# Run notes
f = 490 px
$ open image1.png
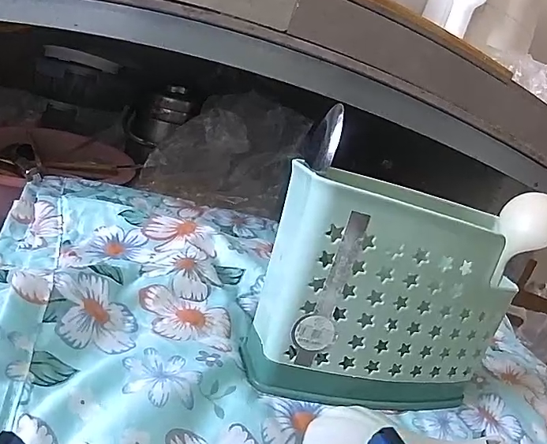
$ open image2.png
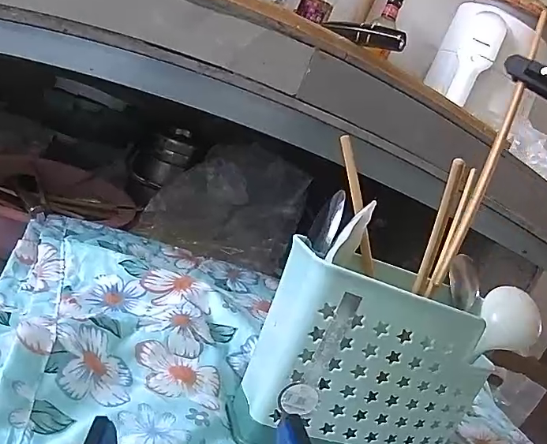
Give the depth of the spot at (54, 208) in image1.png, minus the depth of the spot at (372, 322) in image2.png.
121 mm
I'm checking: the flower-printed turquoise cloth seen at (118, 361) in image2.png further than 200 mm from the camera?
Yes
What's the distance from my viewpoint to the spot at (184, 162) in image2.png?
929 mm
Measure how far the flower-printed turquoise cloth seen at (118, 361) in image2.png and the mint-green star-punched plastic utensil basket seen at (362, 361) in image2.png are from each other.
170 mm
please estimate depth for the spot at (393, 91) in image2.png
498 mm
